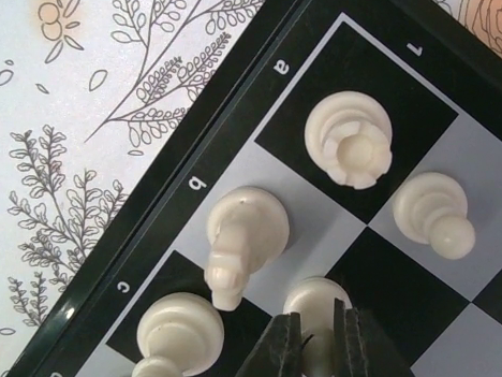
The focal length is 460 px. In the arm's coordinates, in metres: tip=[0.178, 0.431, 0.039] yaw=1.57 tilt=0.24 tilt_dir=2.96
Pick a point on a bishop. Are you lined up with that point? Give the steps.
Bishop: at (171, 338)
Spot straight below the gripper: (325, 338)
Error right in the picture: about -0.033 m
Error up in the picture: about -0.001 m
Picture right, in the arm's axes = (cos(yaw), sin(yaw)) = (cos(1.57), sin(1.57)) = (0.001, 1.000)
Picture up, in the arm's axes = (-sin(yaw), cos(yaw)) = (-1.000, 0.001)
Move = error right * picture right + error up * picture up = -0.033 * (0.001, 1.000) + (-0.001) * (-1.000, 0.001) = (0.001, -0.033) m
New position = tip + move = (0.178, 0.431) + (0.001, -0.033) = (0.179, 0.398) m
Length of the move = sqrt(0.001^2 + (-0.033)^2) = 0.033 m
Lined up (within 0.02 m)? 0.033 >= 0.02, so no
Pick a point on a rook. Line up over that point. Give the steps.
Rook: at (349, 139)
Spot straight below the gripper: (325, 338)
Error right in the picture: about 0.004 m
Error up in the picture: about 0.044 m
Picture right, in the arm's axes = (cos(yaw), sin(yaw)) = (cos(1.57), sin(1.57)) = (0.001, 1.000)
Picture up, in the arm's axes = (-sin(yaw), cos(yaw)) = (-1.000, 0.001)
Move = error right * picture right + error up * picture up = 0.004 * (0.001, 1.000) + 0.044 * (-1.000, 0.001) = (-0.044, 0.004) m
New position = tip + move = (0.178, 0.431) + (-0.044, 0.004) = (0.134, 0.435) m
Length of the move = sqrt((-0.044)^2 + 0.004^2) = 0.044 m
Already lined up (within 0.02 m)? 0.044 >= 0.02, so no
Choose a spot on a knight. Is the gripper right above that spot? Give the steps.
Knight: at (240, 235)
Spot straight below the gripper: (325, 338)
Error right in the picture: about -0.014 m
Error up in the picture: about 0.028 m
Picture right, in the arm's axes = (cos(yaw), sin(yaw)) = (cos(1.57), sin(1.57)) = (0.001, 1.000)
Picture up, in the arm's axes = (-sin(yaw), cos(yaw)) = (-1.000, 0.001)
Move = error right * picture right + error up * picture up = -0.014 * (0.001, 1.000) + 0.028 * (-1.000, 0.001) = (-0.028, -0.014) m
New position = tip + move = (0.178, 0.431) + (-0.028, -0.014) = (0.150, 0.417) m
Length of the move = sqrt((-0.028)^2 + (-0.014)^2) = 0.031 m
Lined up (within 0.02 m)? 0.031 >= 0.02, so no
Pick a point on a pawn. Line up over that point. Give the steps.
Pawn: at (434, 214)
Spot straight below the gripper: (325, 338)
Error right in the picture: about 0.021 m
Error up in the picture: about 0.027 m
Picture right, in the arm's axes = (cos(yaw), sin(yaw)) = (cos(1.57), sin(1.57)) = (0.001, 1.000)
Picture up, in the arm's axes = (-sin(yaw), cos(yaw)) = (-1.000, 0.001)
Move = error right * picture right + error up * picture up = 0.021 * (0.001, 1.000) + 0.027 * (-1.000, 0.001) = (-0.027, 0.021) m
New position = tip + move = (0.178, 0.431) + (-0.027, 0.021) = (0.151, 0.452) m
Length of the move = sqrt((-0.027)^2 + 0.021^2) = 0.034 m
Already lined up (within 0.02 m)? 0.034 >= 0.02, so no
